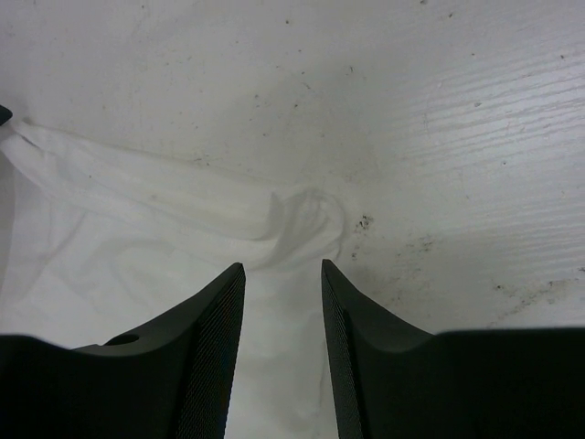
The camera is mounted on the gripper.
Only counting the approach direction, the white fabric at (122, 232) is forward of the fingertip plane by 8.8 cm.
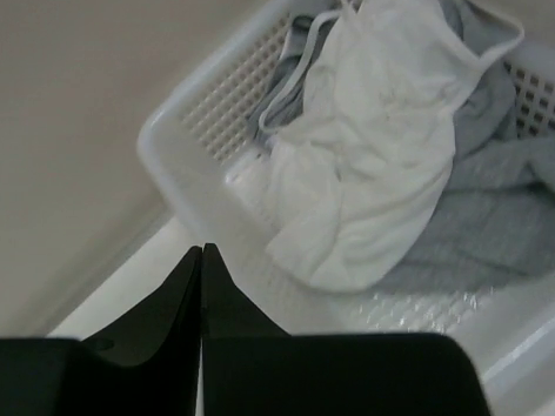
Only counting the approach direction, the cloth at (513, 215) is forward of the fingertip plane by 11.7 cm.
